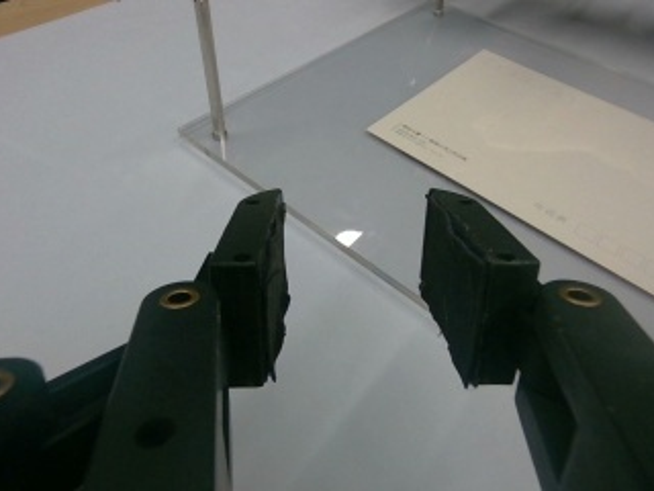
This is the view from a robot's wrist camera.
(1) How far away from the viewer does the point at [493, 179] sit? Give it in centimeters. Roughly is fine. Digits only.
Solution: 22
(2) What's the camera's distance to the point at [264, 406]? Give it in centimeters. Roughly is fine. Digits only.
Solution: 14
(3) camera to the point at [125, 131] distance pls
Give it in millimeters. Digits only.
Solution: 225
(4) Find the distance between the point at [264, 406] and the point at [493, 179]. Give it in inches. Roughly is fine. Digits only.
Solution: 6
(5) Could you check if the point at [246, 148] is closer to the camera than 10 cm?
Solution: no
